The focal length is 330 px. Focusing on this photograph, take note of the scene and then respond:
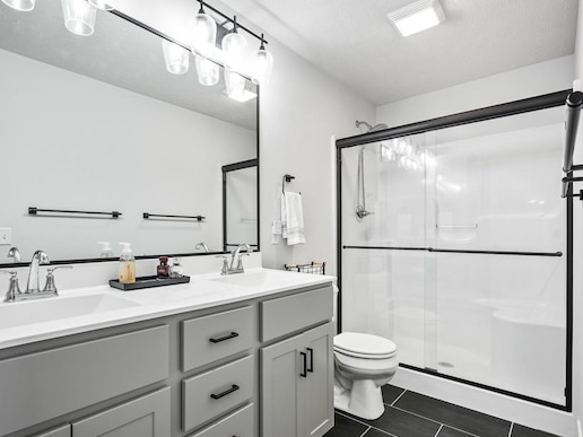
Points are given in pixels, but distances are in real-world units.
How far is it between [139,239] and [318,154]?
5.28ft

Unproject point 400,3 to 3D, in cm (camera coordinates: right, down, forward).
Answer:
(63, -126, 207)

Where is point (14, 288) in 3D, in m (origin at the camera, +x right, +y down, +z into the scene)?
(-0.97, 0.25, 1.08)

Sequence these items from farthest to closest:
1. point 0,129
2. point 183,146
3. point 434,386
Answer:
point 434,386 > point 183,146 > point 0,129

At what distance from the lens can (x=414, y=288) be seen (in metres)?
2.67

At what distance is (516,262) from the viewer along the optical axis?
2.41 metres

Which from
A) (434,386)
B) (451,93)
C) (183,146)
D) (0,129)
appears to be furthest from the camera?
(451,93)

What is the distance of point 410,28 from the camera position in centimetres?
225

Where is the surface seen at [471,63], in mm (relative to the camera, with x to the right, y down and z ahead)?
(1392, -1204, 2778)

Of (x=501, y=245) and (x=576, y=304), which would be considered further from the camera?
(x=501, y=245)

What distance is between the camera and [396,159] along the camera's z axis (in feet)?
9.16

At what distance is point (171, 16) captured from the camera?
67.0 inches

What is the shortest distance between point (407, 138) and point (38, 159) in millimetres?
2374

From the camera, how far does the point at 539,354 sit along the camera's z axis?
2.20 m

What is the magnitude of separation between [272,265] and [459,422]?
4.77ft

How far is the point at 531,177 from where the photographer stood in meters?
2.46

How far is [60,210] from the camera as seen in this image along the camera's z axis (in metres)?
1.26

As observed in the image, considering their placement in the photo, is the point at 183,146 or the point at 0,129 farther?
the point at 183,146

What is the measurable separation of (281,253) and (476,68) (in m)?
2.18

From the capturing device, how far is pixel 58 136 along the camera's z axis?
1.28 m

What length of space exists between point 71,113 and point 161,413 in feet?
3.95

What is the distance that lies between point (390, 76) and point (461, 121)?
0.93m

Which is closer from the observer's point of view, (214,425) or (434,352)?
(214,425)
